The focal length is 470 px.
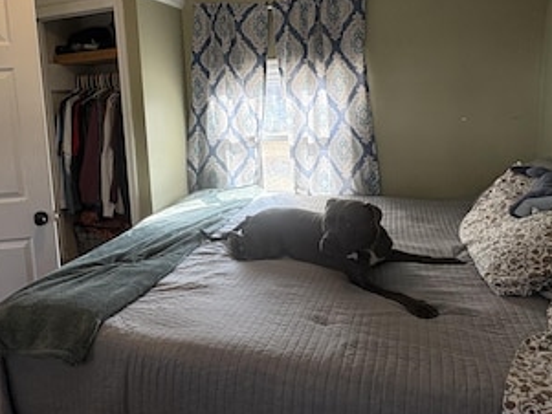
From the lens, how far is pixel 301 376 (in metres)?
1.19

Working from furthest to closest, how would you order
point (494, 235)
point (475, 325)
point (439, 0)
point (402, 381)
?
point (439, 0) → point (494, 235) → point (475, 325) → point (402, 381)

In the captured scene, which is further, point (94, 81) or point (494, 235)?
point (94, 81)

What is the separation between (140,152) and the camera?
2.77 meters

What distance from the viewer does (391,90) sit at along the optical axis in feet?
10.1

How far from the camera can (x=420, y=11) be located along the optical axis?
2959 mm

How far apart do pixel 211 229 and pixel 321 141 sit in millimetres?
1216

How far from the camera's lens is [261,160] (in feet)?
10.9

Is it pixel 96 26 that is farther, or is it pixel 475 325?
pixel 96 26

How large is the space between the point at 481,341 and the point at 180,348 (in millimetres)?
783

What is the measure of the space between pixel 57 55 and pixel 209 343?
8.19ft

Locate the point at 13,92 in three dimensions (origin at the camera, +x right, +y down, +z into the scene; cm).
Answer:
(-121, -53, 192)

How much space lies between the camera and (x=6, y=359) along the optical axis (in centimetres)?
133

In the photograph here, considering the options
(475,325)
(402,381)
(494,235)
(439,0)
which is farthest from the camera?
(439,0)

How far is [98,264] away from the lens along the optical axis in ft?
5.66

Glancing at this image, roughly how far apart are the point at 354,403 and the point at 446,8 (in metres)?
2.56

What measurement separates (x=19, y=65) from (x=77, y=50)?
1051mm

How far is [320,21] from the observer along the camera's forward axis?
3.02 metres

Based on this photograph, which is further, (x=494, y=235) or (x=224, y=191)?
(x=224, y=191)

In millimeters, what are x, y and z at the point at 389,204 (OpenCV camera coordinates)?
(617, -33, 2895)

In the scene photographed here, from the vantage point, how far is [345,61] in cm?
303

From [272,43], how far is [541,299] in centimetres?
219

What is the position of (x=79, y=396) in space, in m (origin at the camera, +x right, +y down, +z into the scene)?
(-0.57, 0.54, 1.29)
